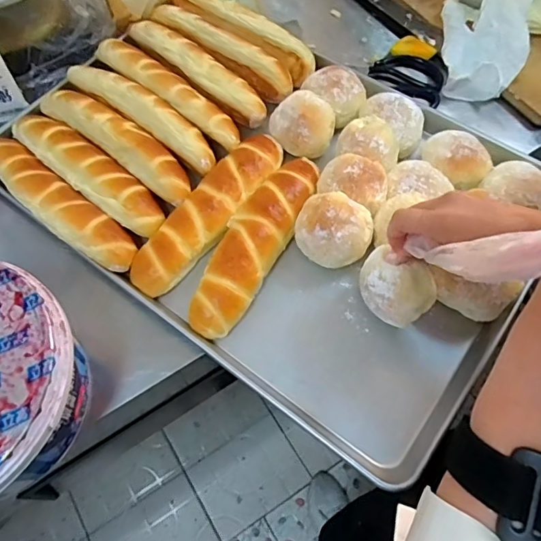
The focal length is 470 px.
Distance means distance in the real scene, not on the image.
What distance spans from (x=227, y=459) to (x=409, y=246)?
3.039 feet

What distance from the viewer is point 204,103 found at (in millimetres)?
548

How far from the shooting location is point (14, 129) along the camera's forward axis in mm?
555

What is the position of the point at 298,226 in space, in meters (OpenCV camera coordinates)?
(0.030, -0.046, 0.493)

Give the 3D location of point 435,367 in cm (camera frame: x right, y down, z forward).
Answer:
(16.2, 9.6, 46.6)

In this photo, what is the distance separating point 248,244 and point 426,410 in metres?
0.23

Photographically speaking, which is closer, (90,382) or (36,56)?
(90,382)

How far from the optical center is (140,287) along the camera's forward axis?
0.49 meters

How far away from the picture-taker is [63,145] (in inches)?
20.56

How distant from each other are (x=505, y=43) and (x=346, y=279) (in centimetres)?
39.4

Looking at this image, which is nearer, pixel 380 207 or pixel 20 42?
pixel 380 207

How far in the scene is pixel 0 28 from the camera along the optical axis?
0.59m

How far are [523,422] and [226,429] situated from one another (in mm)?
1083

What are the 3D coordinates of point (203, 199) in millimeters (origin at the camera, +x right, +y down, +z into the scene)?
(-72, -76, 506)

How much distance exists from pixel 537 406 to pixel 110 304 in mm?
448

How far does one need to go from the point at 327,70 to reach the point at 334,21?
0.530ft

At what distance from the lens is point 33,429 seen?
1.140 feet

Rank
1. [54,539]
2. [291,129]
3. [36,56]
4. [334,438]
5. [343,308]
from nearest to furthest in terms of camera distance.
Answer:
1. [334,438]
2. [343,308]
3. [291,129]
4. [36,56]
5. [54,539]

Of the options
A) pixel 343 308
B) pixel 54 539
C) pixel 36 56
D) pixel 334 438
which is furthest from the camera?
pixel 54 539

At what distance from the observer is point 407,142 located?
21.67 inches

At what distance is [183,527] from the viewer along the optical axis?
43.15 inches

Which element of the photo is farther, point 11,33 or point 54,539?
point 54,539

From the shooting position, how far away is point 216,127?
1.767ft
